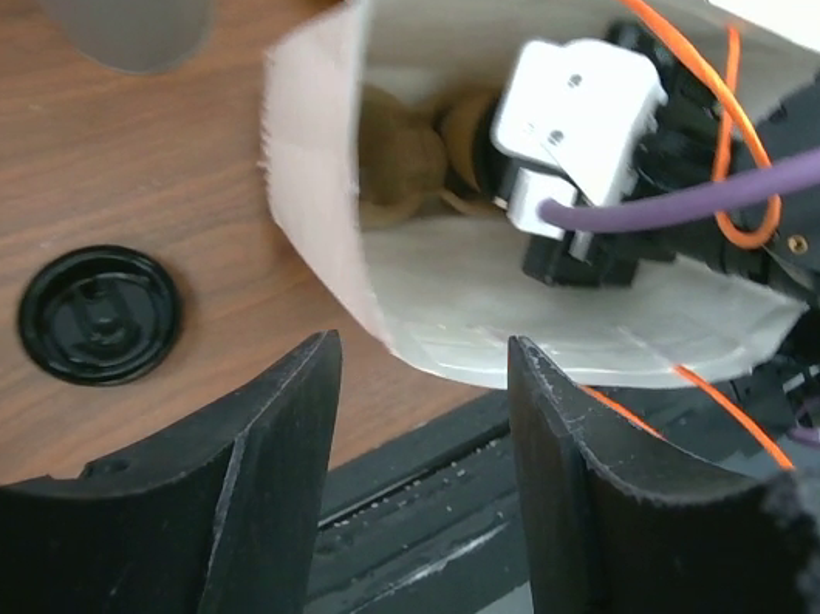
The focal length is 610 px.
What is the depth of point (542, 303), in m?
0.33
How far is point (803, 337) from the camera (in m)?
0.54
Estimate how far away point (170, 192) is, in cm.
42.3
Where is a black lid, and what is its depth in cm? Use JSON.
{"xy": [99, 313], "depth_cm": 38.4}
